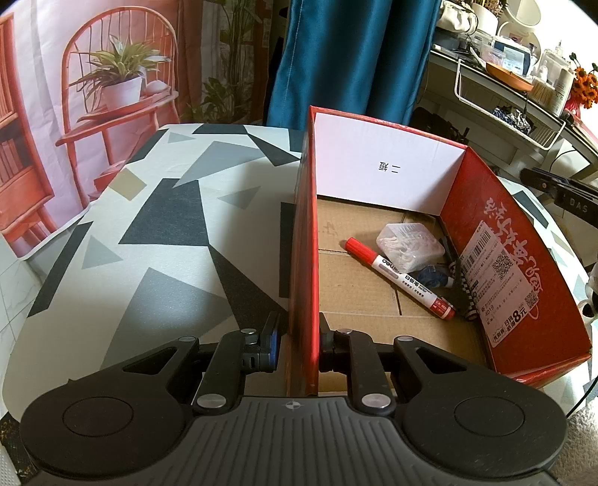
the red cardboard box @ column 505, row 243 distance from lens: 0.236 meters
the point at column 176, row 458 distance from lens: 0.040 meters
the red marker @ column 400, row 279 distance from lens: 0.277 meters
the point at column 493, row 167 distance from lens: 1.060 meters
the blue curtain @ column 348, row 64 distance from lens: 0.442 meters
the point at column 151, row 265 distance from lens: 0.265 meters
